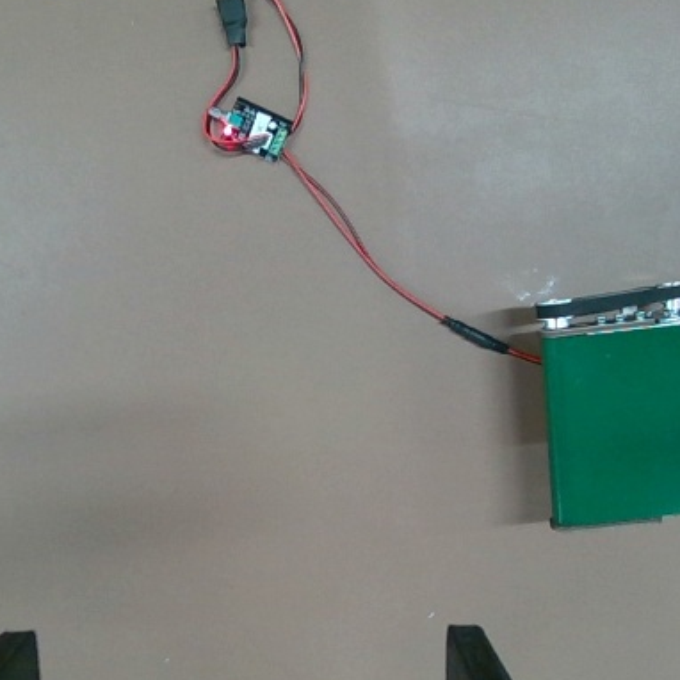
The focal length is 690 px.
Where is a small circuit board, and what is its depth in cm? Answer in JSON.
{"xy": [255, 125], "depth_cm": 54.5}
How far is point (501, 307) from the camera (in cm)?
57.5
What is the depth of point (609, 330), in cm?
50.8
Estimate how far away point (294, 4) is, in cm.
53.9
